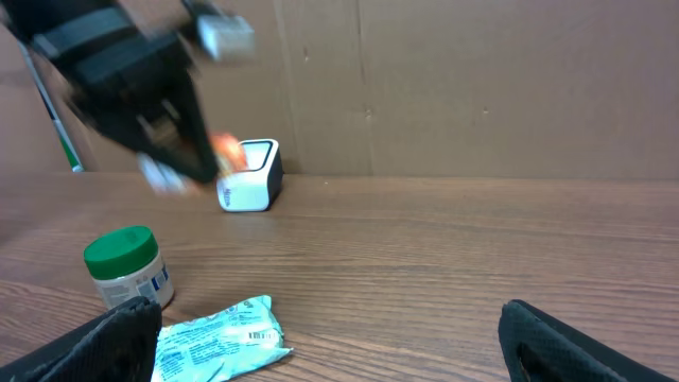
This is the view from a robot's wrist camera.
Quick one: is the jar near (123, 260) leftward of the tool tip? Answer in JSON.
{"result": true}
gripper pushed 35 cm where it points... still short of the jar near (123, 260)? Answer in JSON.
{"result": false}
